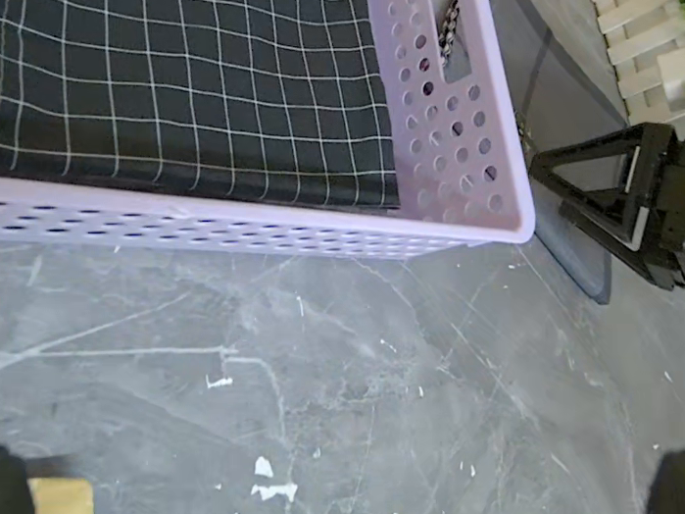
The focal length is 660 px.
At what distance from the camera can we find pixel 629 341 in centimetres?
55.8

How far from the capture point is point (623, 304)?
1.852ft

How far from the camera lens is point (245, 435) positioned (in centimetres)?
30.3

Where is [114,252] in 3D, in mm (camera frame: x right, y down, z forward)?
(-95, -4, 277)

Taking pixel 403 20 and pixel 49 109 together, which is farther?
pixel 403 20

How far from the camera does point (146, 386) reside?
0.909 ft

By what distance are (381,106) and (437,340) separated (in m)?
0.139

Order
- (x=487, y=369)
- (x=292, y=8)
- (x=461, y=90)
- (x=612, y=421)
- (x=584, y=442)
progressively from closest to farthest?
(x=292, y=8)
(x=461, y=90)
(x=487, y=369)
(x=584, y=442)
(x=612, y=421)

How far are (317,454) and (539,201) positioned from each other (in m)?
0.270

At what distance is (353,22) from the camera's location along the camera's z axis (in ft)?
1.132

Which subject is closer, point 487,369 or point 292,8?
point 292,8

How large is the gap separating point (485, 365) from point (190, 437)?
0.675 feet

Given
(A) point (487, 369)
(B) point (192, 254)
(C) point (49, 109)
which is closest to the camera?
(C) point (49, 109)

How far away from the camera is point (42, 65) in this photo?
238 mm

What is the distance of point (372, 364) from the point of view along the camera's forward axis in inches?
14.30

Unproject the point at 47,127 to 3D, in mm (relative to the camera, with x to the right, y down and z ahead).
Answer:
(-106, -44, 230)

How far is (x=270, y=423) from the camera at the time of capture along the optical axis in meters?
0.313

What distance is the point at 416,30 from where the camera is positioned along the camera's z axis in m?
0.391

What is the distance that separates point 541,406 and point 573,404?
39 mm

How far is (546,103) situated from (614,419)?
0.229 metres

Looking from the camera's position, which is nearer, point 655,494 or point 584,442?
point 655,494

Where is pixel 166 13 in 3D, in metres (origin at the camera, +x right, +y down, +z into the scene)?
(-0.079, -0.102, 0.278)

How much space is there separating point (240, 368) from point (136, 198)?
0.126 m
